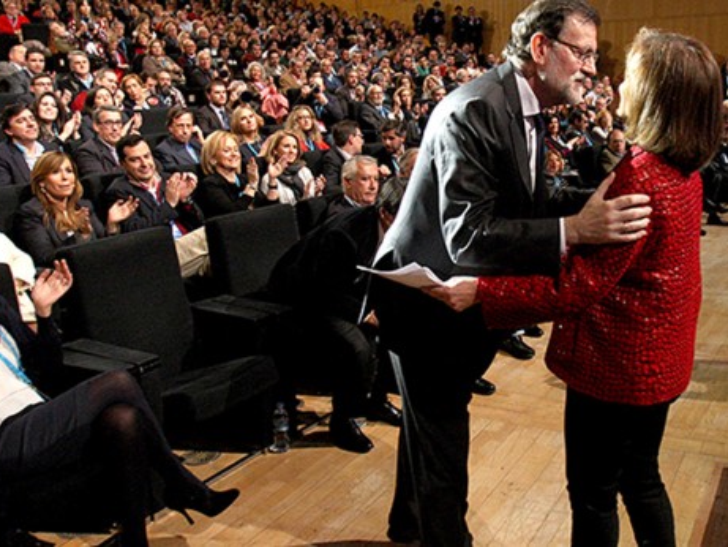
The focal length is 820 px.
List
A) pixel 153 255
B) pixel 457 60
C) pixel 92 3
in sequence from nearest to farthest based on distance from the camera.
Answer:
pixel 153 255, pixel 92 3, pixel 457 60

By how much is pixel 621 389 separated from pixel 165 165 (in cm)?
352

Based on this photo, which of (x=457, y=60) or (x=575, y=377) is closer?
(x=575, y=377)

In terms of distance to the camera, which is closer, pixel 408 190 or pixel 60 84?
pixel 408 190

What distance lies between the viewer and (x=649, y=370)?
4.38 feet

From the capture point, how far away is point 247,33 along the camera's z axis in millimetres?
10048

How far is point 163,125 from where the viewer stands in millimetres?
5973

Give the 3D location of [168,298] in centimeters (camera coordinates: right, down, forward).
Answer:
(-60, 8, 252)

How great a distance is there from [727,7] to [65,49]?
28.9 feet

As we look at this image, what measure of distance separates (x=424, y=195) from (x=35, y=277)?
1916 millimetres

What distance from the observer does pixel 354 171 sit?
10.6 feet

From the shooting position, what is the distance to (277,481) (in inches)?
93.4

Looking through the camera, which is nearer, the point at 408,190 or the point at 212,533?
the point at 408,190

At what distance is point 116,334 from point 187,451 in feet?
1.54

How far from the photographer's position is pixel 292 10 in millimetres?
12700

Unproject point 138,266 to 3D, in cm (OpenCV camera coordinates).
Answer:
(-67, -2, 243)

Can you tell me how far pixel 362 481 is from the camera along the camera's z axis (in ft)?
7.75

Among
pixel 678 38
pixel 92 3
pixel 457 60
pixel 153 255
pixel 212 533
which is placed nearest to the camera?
pixel 678 38

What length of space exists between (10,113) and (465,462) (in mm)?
3106

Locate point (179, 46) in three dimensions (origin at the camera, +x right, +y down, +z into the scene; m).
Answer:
(-1.93, -2.36, 8.53)

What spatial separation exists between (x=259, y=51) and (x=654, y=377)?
8442 millimetres

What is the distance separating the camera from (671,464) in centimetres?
242

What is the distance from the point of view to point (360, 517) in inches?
84.8
